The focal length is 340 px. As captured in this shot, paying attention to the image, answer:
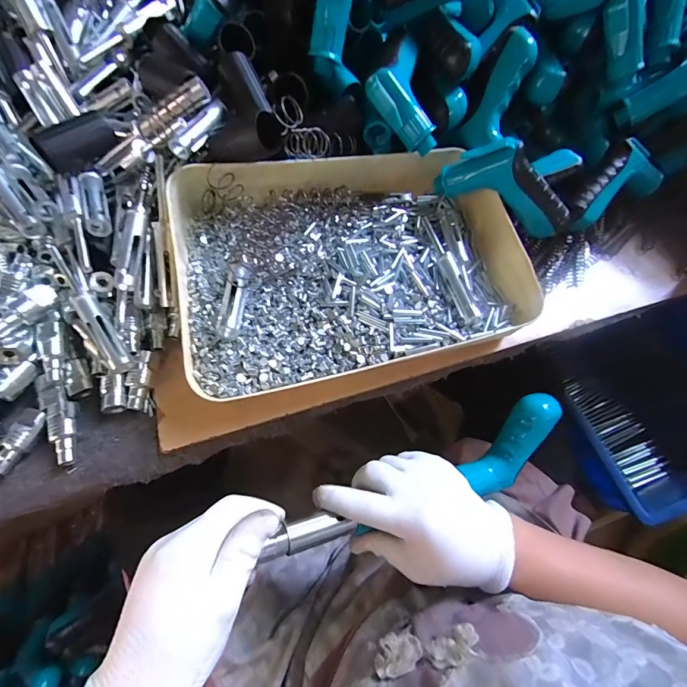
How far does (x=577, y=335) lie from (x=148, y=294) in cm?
44.2

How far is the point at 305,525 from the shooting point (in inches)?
10.38

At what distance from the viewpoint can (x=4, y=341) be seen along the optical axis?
0.914ft

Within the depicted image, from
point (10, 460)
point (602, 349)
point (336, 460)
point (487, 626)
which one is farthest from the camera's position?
point (336, 460)

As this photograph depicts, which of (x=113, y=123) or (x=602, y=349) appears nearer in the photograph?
(x=113, y=123)

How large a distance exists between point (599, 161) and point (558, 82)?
0.098 metres

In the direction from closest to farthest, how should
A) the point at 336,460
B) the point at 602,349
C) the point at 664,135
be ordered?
the point at 664,135 → the point at 602,349 → the point at 336,460

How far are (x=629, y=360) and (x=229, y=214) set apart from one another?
2.275 ft

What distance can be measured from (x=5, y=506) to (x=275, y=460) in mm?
611

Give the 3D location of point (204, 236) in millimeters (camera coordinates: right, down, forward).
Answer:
(-137, -105, 339)

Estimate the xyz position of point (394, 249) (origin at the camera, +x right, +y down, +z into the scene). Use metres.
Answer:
(0.052, -0.094, 0.348)

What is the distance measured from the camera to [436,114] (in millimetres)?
360

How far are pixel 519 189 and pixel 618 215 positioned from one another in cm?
16.7

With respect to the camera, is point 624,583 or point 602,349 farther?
point 602,349

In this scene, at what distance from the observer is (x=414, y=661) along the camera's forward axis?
0.222m

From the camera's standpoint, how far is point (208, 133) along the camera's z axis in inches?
12.27

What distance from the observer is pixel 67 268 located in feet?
0.996

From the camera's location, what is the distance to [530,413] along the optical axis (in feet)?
1.130

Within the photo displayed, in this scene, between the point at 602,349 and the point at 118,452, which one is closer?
the point at 118,452

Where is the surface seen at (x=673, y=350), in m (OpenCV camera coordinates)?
(0.519, 0.011, 0.541)

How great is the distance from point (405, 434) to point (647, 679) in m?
0.697

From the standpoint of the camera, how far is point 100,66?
0.355 metres

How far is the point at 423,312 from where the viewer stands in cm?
31.8
